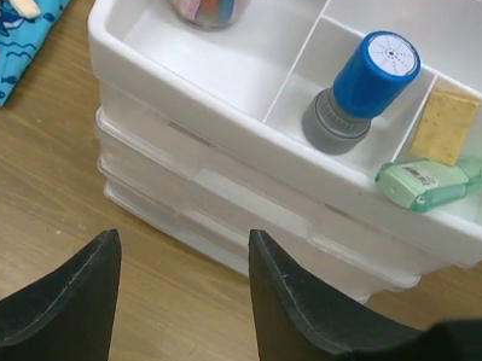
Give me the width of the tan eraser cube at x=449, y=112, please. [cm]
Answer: 2.2 cm.
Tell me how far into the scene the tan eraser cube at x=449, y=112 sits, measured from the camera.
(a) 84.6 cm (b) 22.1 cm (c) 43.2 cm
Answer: (b)
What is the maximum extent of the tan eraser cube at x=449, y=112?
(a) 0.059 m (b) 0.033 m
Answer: (b)
